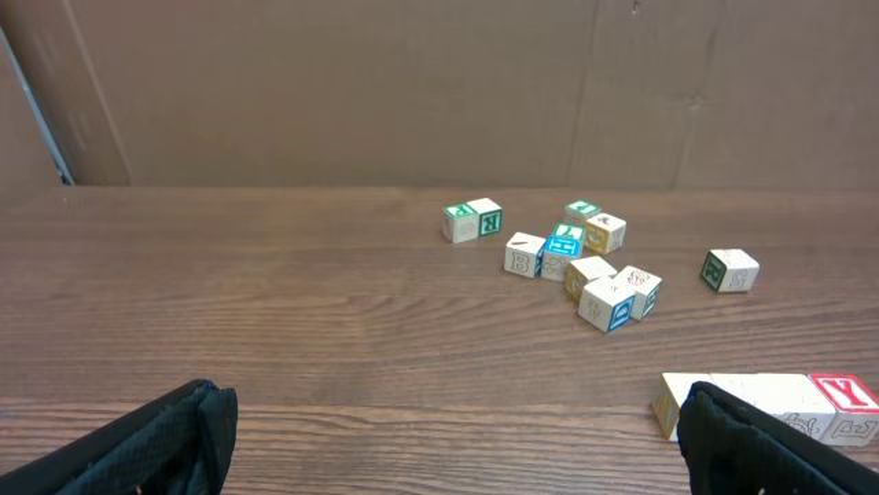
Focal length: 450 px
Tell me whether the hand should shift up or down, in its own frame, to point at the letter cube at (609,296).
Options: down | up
down
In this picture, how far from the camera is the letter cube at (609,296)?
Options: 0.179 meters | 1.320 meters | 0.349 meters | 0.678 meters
0.349 meters
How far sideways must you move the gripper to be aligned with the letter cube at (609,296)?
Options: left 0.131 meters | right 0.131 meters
right 0.131 meters
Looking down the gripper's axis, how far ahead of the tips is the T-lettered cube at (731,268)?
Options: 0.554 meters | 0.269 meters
0.269 meters
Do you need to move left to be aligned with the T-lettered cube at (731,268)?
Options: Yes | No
No
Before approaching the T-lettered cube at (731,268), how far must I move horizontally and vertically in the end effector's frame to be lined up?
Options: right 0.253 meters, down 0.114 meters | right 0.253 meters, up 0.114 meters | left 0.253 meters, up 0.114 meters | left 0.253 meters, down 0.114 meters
right 0.253 meters, down 0.114 meters
